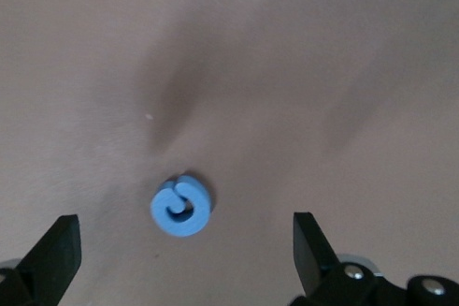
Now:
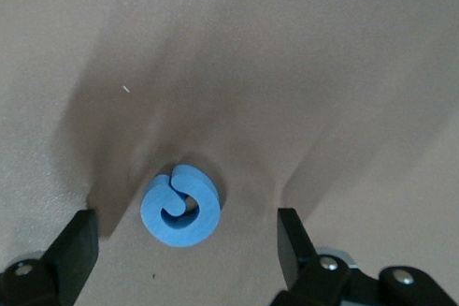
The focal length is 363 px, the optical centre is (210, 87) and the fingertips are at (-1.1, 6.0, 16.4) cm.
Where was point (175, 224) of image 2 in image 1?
[176, 218]
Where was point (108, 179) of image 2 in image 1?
[130, 179]
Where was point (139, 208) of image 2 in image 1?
[150, 203]
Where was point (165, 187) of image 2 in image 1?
[171, 191]
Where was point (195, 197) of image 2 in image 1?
[192, 201]
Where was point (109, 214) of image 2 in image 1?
[127, 205]
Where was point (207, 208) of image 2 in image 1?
[200, 209]
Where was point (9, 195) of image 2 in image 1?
[60, 183]
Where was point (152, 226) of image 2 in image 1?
[158, 219]
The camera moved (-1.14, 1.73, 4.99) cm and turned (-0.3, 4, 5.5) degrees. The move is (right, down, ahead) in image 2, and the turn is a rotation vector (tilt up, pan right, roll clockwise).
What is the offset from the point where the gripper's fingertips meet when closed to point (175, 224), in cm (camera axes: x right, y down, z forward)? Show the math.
Same point in image 1: (176, 218)
Lens distortion: small, but the parallax is too slight for a reliable depth
Estimated depth ≈ 14.9 cm
Right of the camera = (x − centre x) × depth ÷ focal length = (175 − 210) × 14.9 ÷ 363 = -1.4 cm
Down from the camera = (y − centre y) × depth ÷ focal length = (224 − 87) × 14.9 ÷ 363 = 5.6 cm
From the fingertips = (right, down, depth) − fingertips = (-1.4, 5.6, 14.9) − (-1.1, 6.0, 16.4) = (-0.3, -0.4, -1.5) cm
Between the fingers? yes
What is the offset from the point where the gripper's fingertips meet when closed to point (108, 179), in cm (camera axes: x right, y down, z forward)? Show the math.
Same point in image 1: (130, 179)
Lens distortion: small
Without the rotation = (130, 179) rotated by (0.3, -4, -5.5) degrees = (112, 187)
Parallax in y = 187 − 179 = 8 px, too small to triangulate
Estimated depth ≈ 14.9 cm
Right of the camera = (x − centre x) × depth ÷ focal length = (108 − 210) × 14.9 ÷ 363 = -4.2 cm
Down from the camera = (y − centre y) × depth ÷ focal length = (179 − 87) × 14.9 ÷ 363 = 3.8 cm
From the fingertips = (right, down, depth) − fingertips = (-4.2, 3.8, 14.9) − (-1.1, 6.0, 16.4) = (-3.1, -2.2, -1.5) cm
Between the fingers? no
